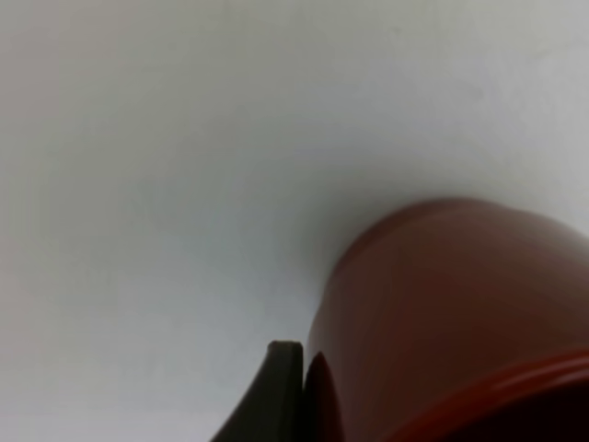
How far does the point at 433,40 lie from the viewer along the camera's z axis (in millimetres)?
128

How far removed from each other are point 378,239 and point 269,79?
0.157 feet

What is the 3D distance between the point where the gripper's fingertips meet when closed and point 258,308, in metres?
0.031

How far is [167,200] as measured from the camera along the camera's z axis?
0.463 feet

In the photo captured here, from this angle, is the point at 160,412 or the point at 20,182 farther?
the point at 160,412

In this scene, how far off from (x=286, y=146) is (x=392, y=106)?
1.06 inches

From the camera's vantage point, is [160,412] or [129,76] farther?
[160,412]

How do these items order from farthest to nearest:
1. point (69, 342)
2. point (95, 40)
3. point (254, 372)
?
point (69, 342) → point (95, 40) → point (254, 372)

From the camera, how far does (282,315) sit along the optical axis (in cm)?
15.0

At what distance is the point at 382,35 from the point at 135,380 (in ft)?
0.369

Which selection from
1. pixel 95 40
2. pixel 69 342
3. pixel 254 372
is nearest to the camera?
pixel 254 372

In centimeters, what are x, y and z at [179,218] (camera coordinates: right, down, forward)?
(-3.1, -0.1, 14.2)

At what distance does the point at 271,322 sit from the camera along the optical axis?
15.1 cm

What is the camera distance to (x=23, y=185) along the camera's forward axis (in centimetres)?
14.1

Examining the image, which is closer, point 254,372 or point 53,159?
point 254,372

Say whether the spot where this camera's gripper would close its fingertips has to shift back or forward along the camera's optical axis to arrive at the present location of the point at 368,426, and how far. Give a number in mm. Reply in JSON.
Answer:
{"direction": "back", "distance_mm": 47}

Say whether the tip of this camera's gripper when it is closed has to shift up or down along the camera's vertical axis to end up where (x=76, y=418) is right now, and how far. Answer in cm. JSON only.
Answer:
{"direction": "down", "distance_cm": 2.6}

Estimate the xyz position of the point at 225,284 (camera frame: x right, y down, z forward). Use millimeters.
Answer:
(-20, 16, 148)

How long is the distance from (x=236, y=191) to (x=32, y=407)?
88 mm

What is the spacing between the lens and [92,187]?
14.1cm

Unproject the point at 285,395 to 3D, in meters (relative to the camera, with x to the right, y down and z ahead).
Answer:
(-0.002, 0.027, 0.089)

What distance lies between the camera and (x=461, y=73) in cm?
13.1

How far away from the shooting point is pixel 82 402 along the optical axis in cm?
16.1

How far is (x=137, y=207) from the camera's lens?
0.142m

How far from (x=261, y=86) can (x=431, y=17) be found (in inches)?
1.62

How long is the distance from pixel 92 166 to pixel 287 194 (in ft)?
0.160

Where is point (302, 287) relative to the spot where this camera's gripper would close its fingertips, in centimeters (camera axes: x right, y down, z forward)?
(-0.3, -1.3, 2.4)
